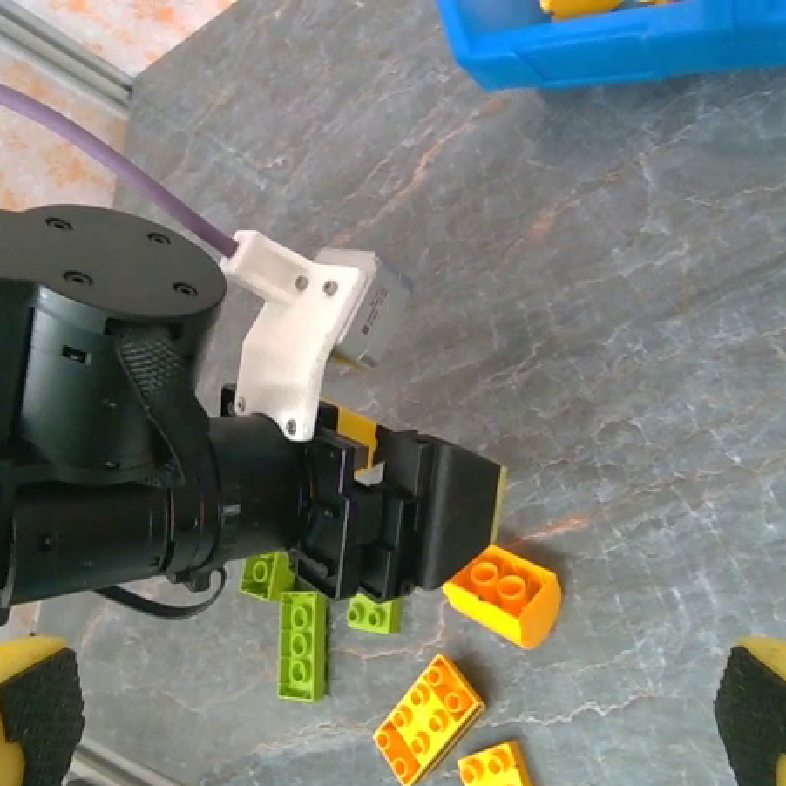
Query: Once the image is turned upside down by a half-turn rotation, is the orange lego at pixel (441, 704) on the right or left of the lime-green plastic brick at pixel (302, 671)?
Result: left
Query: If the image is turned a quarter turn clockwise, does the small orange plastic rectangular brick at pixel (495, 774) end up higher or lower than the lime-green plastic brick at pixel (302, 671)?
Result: lower
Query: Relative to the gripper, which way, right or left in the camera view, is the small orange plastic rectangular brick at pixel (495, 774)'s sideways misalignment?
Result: right
